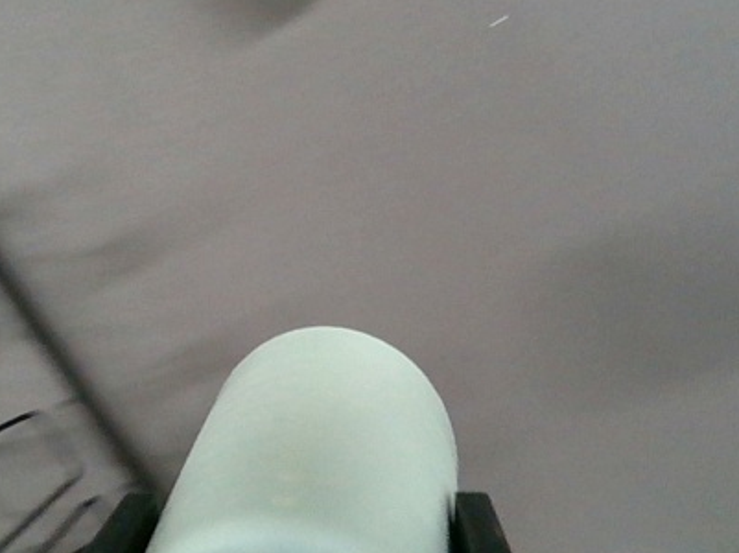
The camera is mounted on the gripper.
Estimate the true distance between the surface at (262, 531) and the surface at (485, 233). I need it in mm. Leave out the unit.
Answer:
254
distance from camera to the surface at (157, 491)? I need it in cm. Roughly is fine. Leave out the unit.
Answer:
39
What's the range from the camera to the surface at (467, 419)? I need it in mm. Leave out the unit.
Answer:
375
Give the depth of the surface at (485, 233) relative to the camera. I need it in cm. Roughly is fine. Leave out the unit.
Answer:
35
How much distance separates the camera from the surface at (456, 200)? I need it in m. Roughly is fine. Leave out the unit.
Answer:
0.35
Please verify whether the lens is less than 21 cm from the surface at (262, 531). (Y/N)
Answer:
Y
